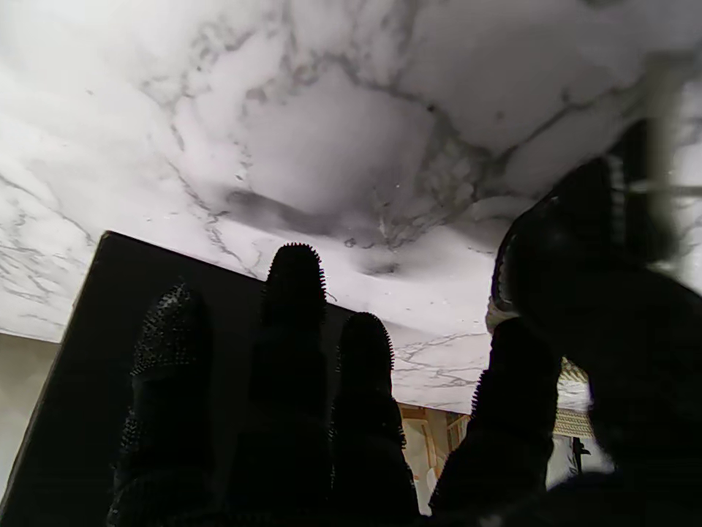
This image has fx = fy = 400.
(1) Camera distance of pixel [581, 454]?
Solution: I'd estimate 1370 mm.
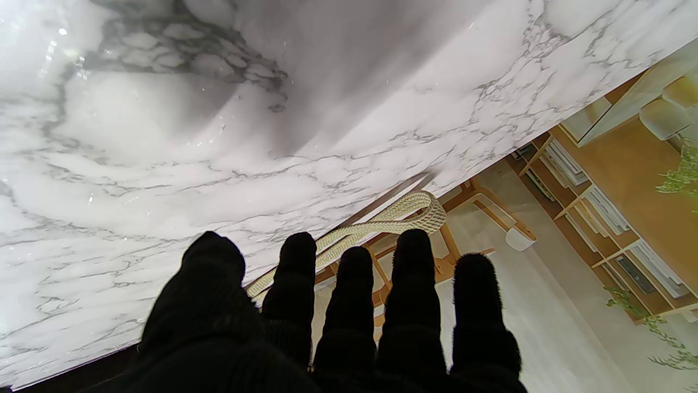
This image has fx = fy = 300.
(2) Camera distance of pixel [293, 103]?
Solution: I'd estimate 140 mm.
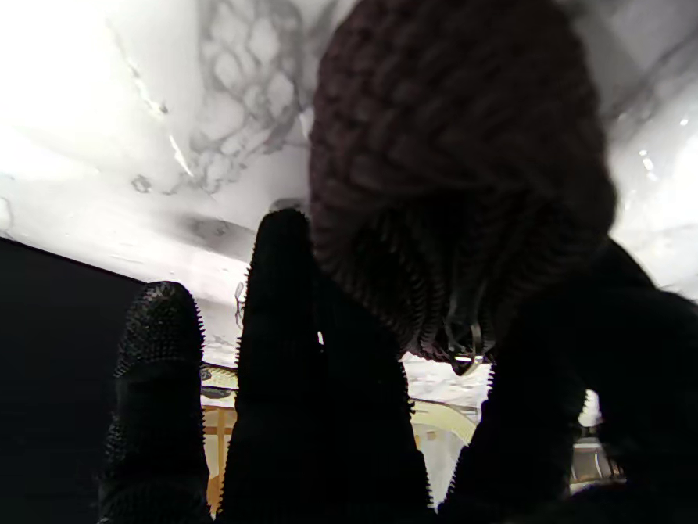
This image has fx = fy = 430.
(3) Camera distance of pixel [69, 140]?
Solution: I'd estimate 100 mm.
